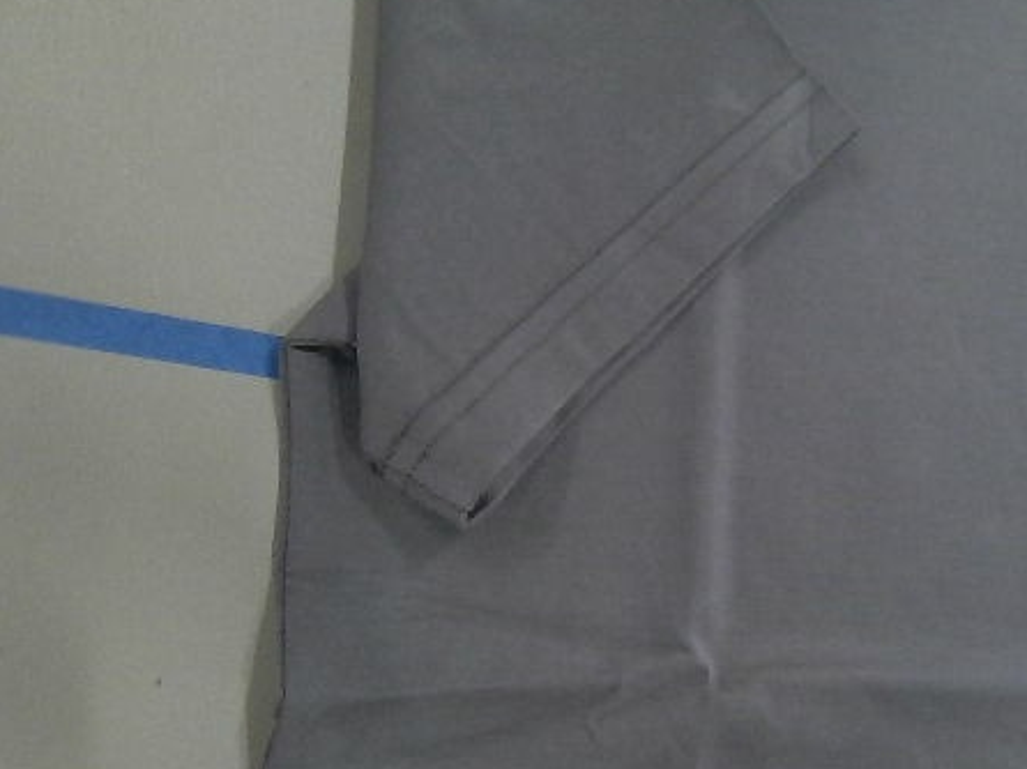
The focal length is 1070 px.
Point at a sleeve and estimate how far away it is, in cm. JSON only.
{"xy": [583, 143], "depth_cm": 28.2}
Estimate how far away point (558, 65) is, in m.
0.281
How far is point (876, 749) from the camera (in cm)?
30.5
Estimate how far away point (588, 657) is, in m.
0.271
